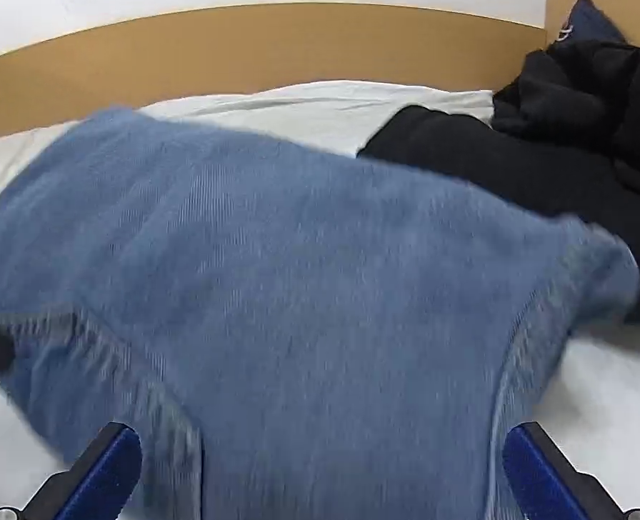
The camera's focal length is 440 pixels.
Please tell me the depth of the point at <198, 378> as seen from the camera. Approximately 12.7 cm.
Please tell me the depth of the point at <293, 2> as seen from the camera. Approximately 79.5 cm.
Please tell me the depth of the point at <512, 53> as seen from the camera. Approximately 84.9 cm.
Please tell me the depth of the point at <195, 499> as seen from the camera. Approximately 11.5 cm.
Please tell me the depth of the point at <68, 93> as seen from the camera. Approximately 84.2 cm.
